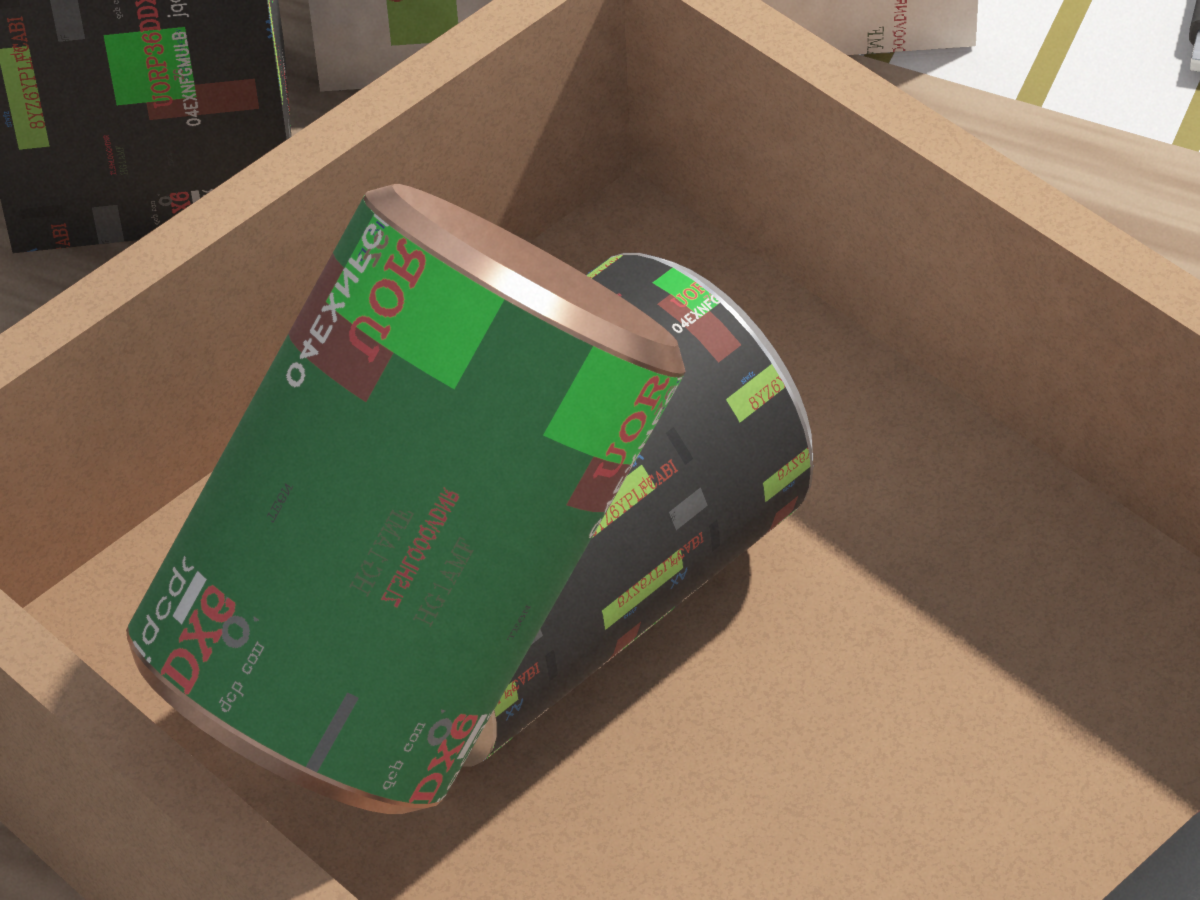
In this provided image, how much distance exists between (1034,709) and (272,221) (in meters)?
0.212

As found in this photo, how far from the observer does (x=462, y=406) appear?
2.314 ft

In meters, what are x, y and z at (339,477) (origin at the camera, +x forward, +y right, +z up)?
(0.710, -0.051, -0.005)

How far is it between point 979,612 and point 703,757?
77 mm

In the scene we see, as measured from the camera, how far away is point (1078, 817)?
82.2cm

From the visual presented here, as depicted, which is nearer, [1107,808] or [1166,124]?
[1107,808]

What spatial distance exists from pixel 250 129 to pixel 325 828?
0.199 m

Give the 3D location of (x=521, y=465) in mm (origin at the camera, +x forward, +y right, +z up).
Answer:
(710, -15, -3)

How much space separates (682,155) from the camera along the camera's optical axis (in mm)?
940

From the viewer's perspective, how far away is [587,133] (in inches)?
36.98

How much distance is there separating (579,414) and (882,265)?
0.675 ft

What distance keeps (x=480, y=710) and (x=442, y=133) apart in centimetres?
20.4

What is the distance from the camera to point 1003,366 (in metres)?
0.885

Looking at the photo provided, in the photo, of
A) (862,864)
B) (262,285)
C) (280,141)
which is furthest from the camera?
(280,141)

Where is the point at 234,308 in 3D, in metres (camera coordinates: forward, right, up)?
(0.870, -0.087, 0.034)

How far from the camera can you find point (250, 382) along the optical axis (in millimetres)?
891

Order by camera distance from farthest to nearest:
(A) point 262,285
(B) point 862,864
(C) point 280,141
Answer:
(C) point 280,141 > (A) point 262,285 > (B) point 862,864

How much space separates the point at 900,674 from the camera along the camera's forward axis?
85.0 centimetres

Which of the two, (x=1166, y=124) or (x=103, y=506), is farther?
(x=1166, y=124)

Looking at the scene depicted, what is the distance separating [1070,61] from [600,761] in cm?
26.6

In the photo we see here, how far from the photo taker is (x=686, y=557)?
0.823 meters

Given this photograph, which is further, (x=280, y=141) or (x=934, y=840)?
(x=280, y=141)

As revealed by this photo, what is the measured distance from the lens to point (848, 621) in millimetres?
861
